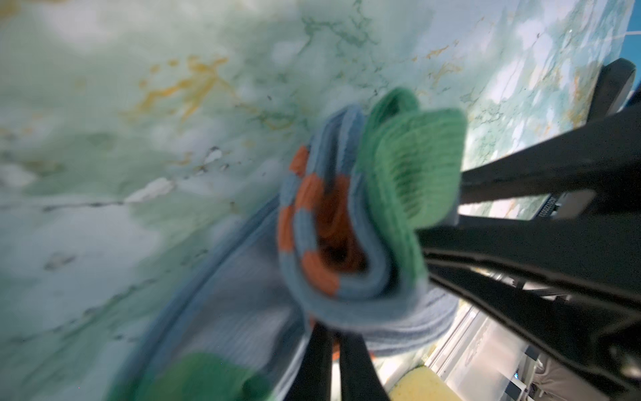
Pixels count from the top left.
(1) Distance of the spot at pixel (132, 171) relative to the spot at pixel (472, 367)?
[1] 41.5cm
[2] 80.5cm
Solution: [1]
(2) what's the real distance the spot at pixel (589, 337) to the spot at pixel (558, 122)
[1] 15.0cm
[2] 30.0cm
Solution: [2]
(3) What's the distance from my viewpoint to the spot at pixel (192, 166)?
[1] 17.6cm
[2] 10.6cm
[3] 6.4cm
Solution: [3]
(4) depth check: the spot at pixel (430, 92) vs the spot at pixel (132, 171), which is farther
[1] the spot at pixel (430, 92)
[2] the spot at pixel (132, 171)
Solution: [1]
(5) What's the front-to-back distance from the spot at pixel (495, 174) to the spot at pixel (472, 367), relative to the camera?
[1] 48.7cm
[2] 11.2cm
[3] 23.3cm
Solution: [3]
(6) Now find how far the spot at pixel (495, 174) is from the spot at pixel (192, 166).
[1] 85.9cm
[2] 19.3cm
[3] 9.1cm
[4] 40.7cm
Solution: [3]
